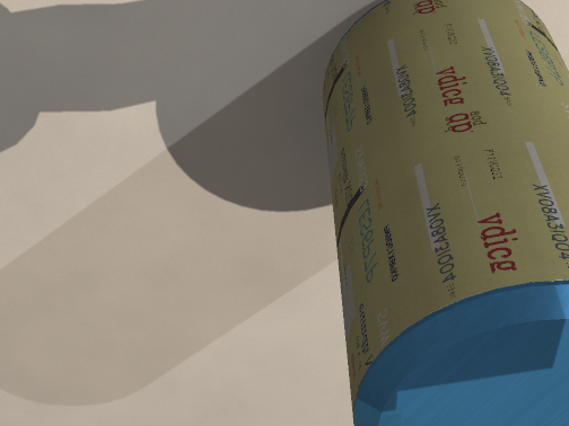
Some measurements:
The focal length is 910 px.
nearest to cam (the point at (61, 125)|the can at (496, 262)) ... The can at (496, 262).
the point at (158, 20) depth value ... 25.0 cm.
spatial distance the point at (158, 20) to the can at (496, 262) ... 13.1 cm.
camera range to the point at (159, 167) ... 28.2 cm.
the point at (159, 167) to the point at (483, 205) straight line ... 13.5 cm.
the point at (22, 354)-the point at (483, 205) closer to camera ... The point at (483, 205).
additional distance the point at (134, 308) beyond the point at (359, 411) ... 14.9 cm.
